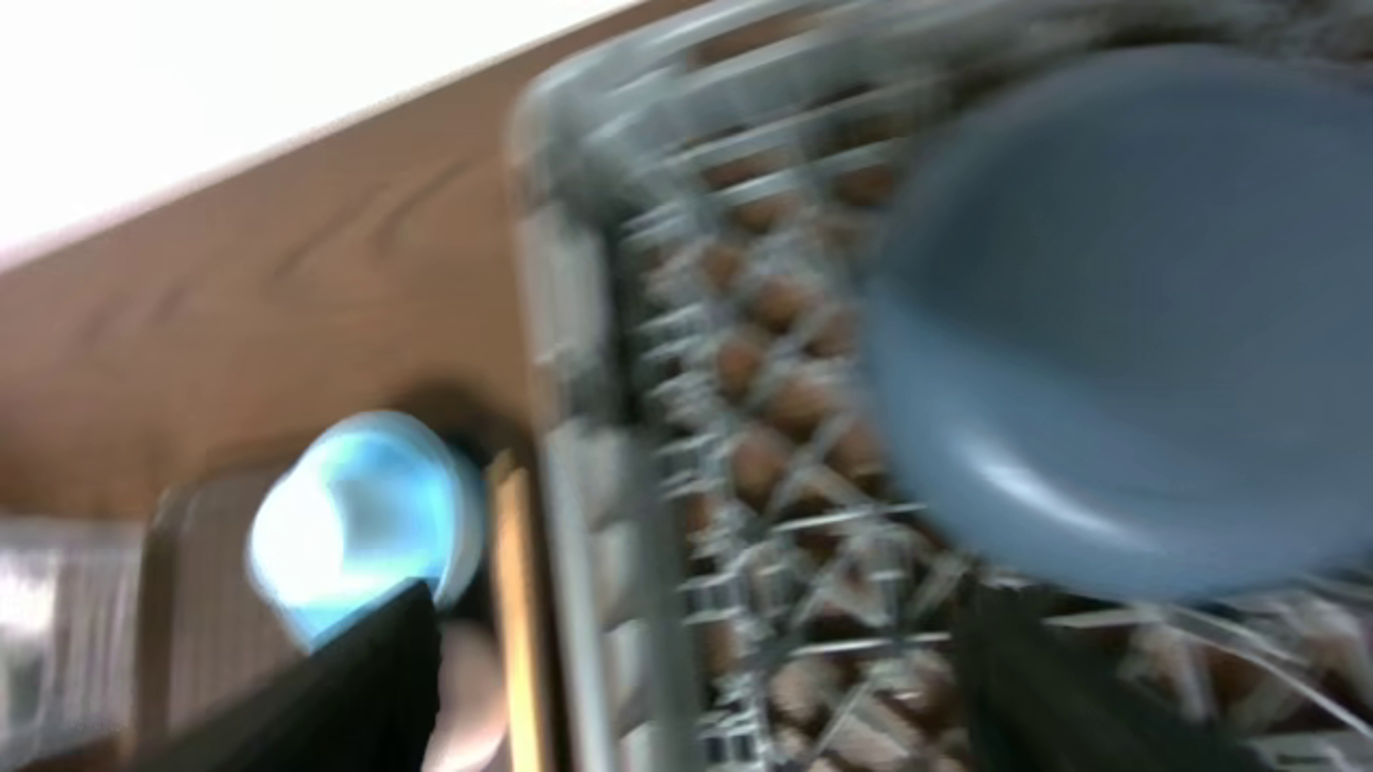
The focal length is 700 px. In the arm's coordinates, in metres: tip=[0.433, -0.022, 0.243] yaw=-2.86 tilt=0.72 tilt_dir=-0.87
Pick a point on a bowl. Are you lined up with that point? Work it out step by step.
Bowl: at (1135, 322)
Spot straight below the gripper: (858, 566)
Error right in the image ≈ 0.098 m
Error up in the image ≈ 0.078 m
Image right, in the arm's axes = (cos(yaw), sin(yaw)) = (cos(-2.86), sin(-2.86)) = (-0.961, -0.278)
Image up, in the arm's axes = (-sin(yaw), cos(yaw)) = (0.278, -0.961)
Move = error right × image right + error up × image up = 0.098 × (-0.961, -0.278) + 0.078 × (0.278, -0.961) = (-0.072, -0.102) m
Goal = tip + move = (0.433, -0.022) + (-0.072, -0.102) = (0.361, -0.124) m
Length of the move = √((-0.072)² + (-0.102)²) = 0.125 m
Lined up (within 0.02 m)? 0.125 ≥ 0.02, so no
